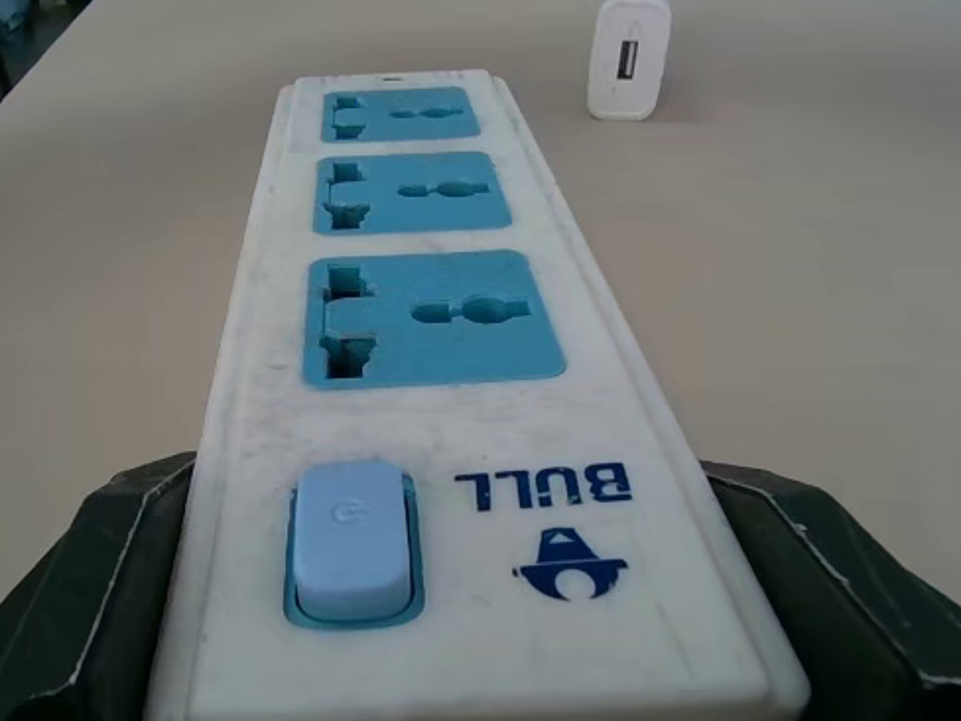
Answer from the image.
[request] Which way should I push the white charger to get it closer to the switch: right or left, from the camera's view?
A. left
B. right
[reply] A
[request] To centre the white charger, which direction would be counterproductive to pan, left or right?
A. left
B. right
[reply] A
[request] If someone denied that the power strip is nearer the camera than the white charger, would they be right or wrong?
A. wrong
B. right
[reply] A
